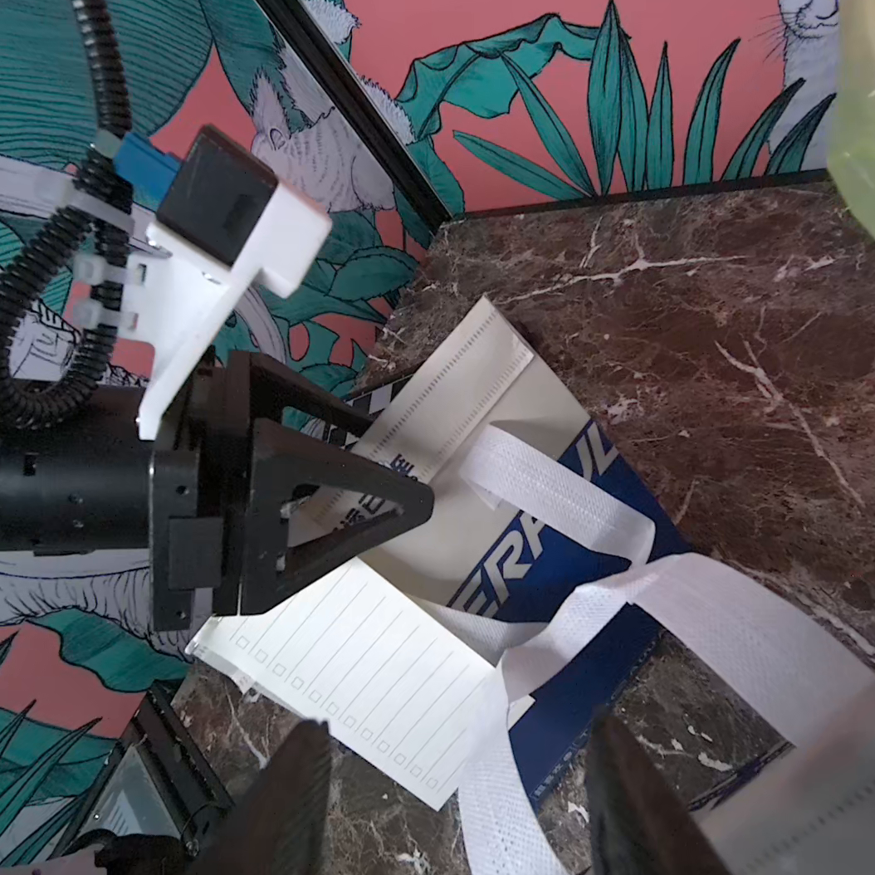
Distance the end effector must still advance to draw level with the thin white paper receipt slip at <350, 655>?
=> 4.7 inches
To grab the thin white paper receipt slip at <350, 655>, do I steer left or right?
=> Left
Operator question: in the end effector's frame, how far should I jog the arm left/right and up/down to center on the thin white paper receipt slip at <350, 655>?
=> Left: 1.8 inches / down: 4.6 inches
